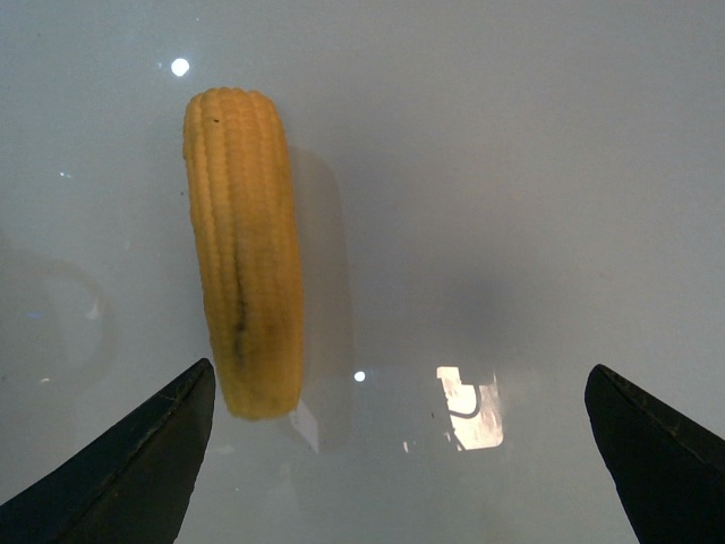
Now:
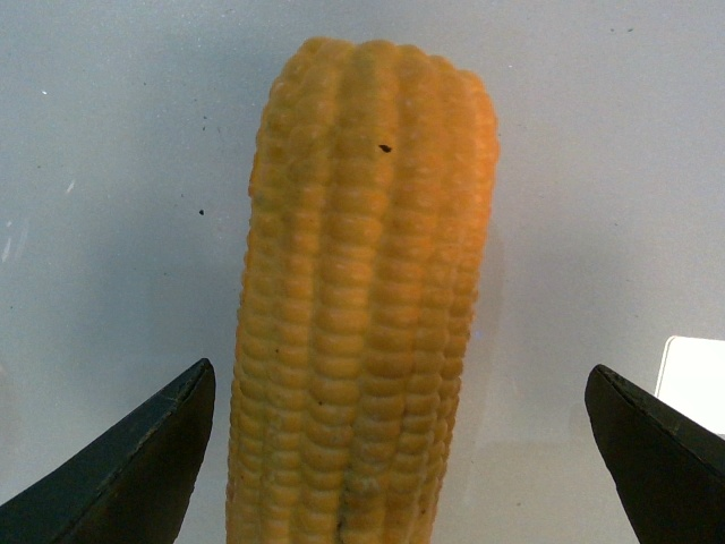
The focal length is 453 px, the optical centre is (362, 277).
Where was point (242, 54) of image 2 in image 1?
[180, 110]
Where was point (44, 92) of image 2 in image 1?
[98, 152]
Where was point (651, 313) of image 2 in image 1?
[413, 174]
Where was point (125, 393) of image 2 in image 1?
[156, 285]
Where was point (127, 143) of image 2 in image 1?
[137, 164]
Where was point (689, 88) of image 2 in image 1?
[396, 62]
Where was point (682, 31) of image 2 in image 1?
[384, 38]
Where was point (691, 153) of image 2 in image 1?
[407, 91]
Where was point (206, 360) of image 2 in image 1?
on the gripper
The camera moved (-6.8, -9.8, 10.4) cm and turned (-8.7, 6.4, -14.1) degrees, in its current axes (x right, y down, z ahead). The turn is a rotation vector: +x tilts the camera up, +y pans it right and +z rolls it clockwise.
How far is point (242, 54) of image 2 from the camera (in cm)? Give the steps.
In image 1: (180, 110)
Lens distortion: small
Without the rotation = (180, 110) rotated by (8.7, -6.4, 14.1) degrees = (163, -37)
Shift in y = -37 - 54 = -91 px
Pixels from centre = -37 - 277 = -314 px
Depth = (focal length * move down - pixels from centre * move ahead) / shift = (453 * (-9.8) - (-314) * 10.4) / (-91) = (-4439.4 - (-3265.6)) / (-91) = -1173.8 / (-91) = 12.9 cm
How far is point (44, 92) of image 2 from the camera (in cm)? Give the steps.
In image 1: (98, 152)
Lens distortion: small
Without the rotation = (98, 152) rotated by (8.7, -6.4, 14.1) degrees = (58, -17)
Shift in y = -17 - 92 = -109 px
Pixels from centre = -17 - 277 = -294 px
Depth = (focal length * move down - pixels from centre * move ahead) / shift = (453 * (-9.8) - (-294) * 10.4) / (-109) = (-4439.4 - (-3057.6)) / (-109) = -1381.8 / (-109) = 12.7 cm
